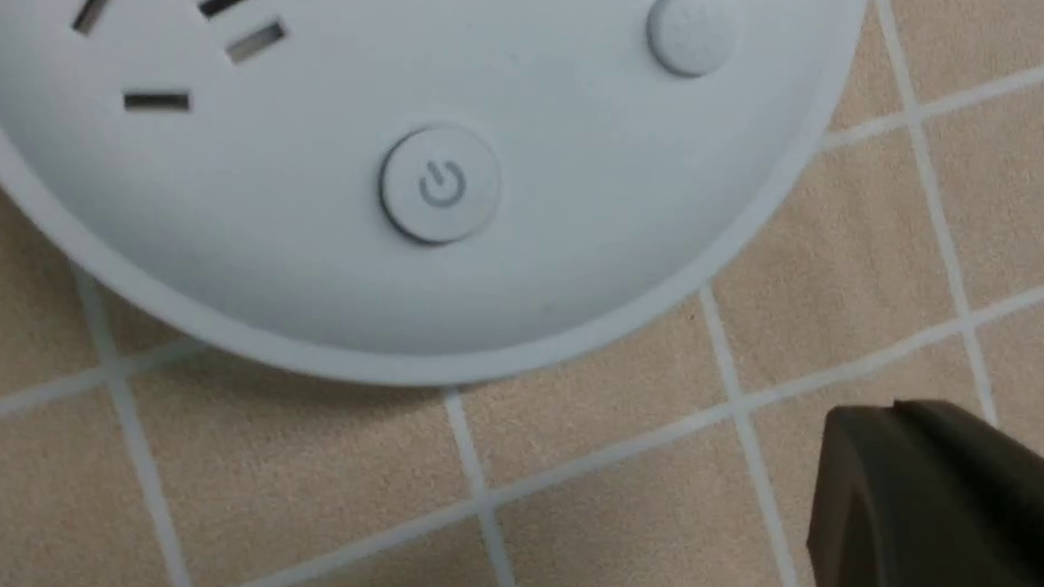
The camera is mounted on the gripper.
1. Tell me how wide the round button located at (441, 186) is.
For the round button located at (441, 186), the width is 1.5 cm.
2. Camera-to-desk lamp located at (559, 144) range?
The desk lamp located at (559, 144) is at a depth of 13.5 cm.
